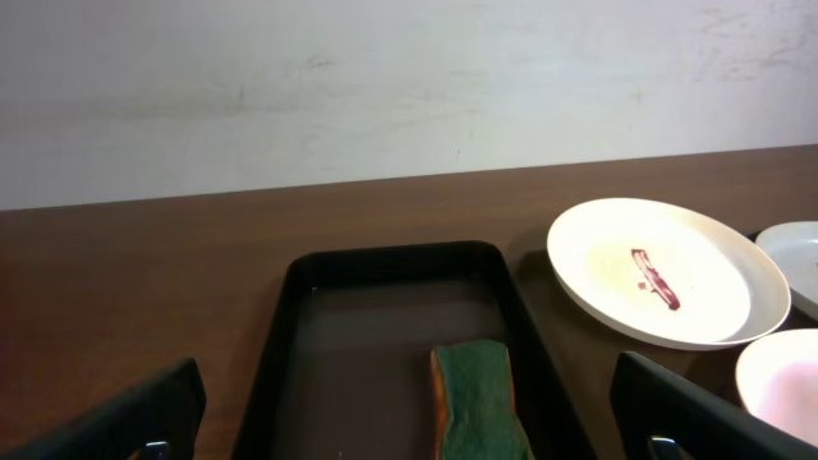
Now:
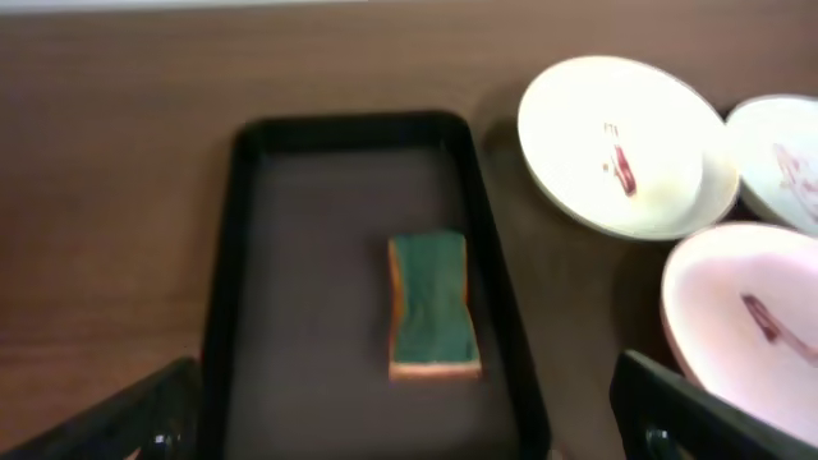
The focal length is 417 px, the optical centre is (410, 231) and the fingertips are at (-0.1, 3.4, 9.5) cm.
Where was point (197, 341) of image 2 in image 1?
[229, 453]
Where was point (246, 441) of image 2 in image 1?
out of view
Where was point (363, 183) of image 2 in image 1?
[404, 308]
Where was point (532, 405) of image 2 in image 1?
out of view
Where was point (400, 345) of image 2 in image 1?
[446, 454]
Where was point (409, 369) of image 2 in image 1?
out of view
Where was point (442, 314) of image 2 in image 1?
[489, 418]
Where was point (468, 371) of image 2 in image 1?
out of view
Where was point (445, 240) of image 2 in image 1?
[487, 346]
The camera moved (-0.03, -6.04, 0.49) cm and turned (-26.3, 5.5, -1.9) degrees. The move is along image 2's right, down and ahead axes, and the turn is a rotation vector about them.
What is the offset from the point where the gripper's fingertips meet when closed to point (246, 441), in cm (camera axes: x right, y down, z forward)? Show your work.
Same point in image 1: out of view, so can't triangulate
Depth ≈ 23.8 cm
Right of the camera ≈ -9.5 cm
Down from the camera ≈ 12.2 cm
From the fingertips = (right, down, depth) - fingertips = (-9.5, 12.2, 23.8) - (-0.1, 3.4, 9.5) = (-9.4, 8.8, 14.3) cm
If I closed now, would that point be between the fingertips? no
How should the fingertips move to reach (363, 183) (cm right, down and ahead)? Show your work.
Same point in image 1: (404, 308)
Lens distortion: small
With the camera's turn undone = (404, 308) rotated by (26.3, -5.5, 1.9) degrees = (363, 111)
Disparity in y = 111 - 183 = -72 px
Pixels from centre = 111 - 231 = -120 px
Depth = (focal length × move down - pixels from centre × move ahead) / disparity = (417 × (-6.04) - (-120) × 0.49) / (-72) = (-2518.68 - (-58.8)) / (-72) = -2459.88 / (-72) = 34.2 cm
Right of the camera = (x - centre x) × depth / focal length = (363 - 410) × 34.2 / 417 = -3.9 cm
Down from the camera = (y - centre y) × depth / focal length = (183 - 231) × 34.2 / 417 = -3.9 cm
From the fingertips = (right, down, depth) - fingertips = (-3.9, -3.9, 34.2) - (-0.1, 3.4, 9.5) = (-3.8, -7.3, 24.7) cm
If I closed now, would that point be between the fingertips? no
